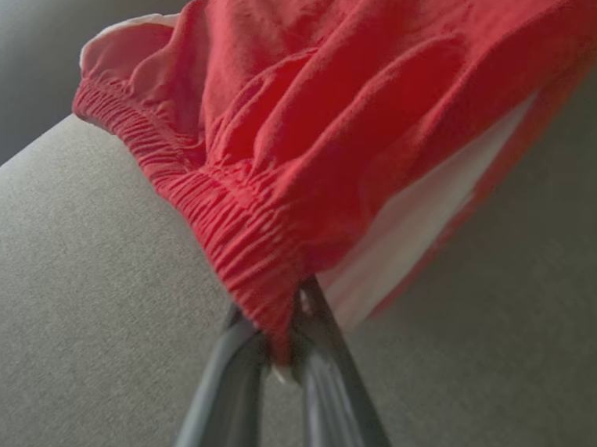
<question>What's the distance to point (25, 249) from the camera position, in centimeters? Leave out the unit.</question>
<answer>17.3</answer>
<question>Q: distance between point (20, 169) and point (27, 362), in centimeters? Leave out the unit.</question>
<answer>12.0</answer>
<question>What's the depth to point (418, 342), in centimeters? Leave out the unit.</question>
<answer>12.6</answer>
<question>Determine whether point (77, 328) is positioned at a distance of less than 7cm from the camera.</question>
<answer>No</answer>
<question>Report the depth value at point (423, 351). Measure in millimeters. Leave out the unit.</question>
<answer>124</answer>
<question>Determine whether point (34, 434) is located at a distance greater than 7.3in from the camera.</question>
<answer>No</answer>
